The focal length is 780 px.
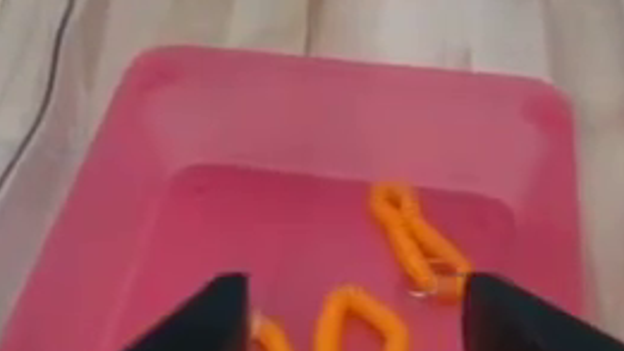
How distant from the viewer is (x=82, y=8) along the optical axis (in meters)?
0.476

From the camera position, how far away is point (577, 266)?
341mm

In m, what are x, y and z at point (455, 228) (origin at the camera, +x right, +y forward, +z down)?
(0.065, 0.356, 0.024)

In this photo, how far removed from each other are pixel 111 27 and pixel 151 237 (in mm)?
166

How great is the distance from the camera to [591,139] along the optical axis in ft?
1.296

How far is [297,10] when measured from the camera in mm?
470

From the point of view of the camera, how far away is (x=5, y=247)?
13.90 inches

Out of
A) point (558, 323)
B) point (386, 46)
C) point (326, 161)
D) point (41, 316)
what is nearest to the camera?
point (558, 323)

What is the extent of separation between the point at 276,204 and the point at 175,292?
0.214ft

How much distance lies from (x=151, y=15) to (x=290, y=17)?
3.35 inches

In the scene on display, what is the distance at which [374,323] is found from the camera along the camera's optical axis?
1.050 feet

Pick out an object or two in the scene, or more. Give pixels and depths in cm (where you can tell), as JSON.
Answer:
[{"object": "clear tray", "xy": [10, 8]}, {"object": "red tray", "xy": [512, 127], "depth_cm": 36.2}]

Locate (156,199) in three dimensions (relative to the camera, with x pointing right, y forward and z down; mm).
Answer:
(-75, 370, 11)

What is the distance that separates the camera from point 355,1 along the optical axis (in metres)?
0.477

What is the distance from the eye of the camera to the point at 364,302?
1.061ft

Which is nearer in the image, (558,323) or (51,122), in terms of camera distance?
(558,323)

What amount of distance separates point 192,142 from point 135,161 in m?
0.031

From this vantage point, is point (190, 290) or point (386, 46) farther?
point (386, 46)
